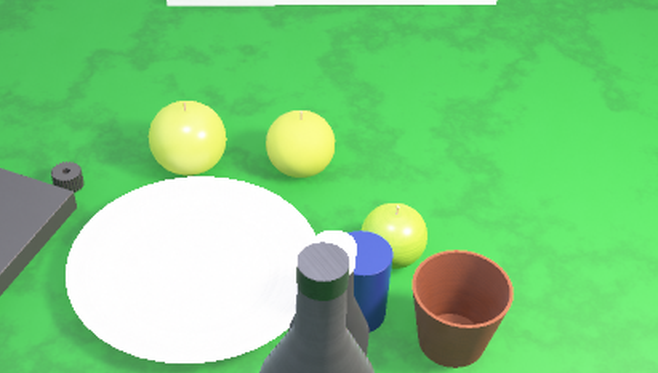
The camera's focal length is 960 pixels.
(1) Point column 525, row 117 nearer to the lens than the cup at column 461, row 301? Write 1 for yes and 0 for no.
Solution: 0
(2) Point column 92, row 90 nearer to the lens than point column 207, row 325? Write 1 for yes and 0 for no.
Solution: 0
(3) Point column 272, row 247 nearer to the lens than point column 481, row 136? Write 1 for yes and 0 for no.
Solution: 1
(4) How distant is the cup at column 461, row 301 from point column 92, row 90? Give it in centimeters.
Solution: 50.8 centimetres
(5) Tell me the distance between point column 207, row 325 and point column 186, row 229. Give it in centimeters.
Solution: 12.4 centimetres
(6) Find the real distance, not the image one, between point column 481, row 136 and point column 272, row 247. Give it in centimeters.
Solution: 29.7 centimetres
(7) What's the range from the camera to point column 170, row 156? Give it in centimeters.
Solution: 98.5 centimetres
